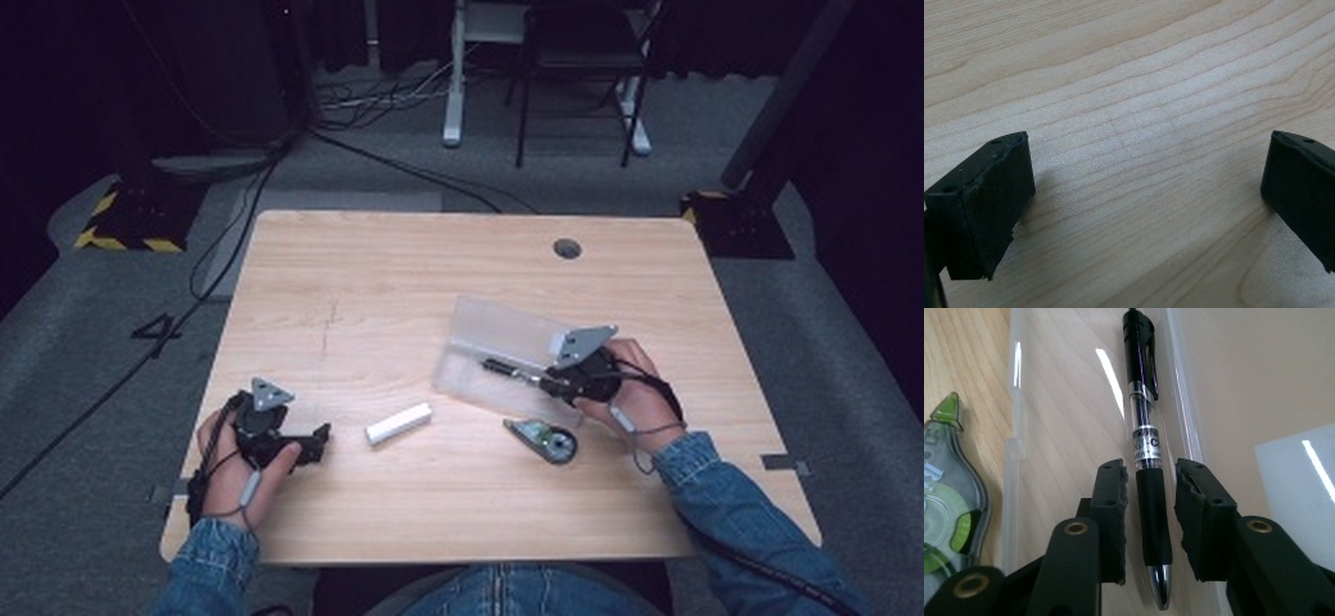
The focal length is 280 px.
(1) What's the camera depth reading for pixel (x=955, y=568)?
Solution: Depth: 8.8 cm.
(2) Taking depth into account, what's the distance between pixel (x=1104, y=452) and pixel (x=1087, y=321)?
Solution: About 7.5 cm apart.
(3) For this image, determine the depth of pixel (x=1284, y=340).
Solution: It's about 18.1 cm away.
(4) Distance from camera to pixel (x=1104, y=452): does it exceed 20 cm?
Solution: no
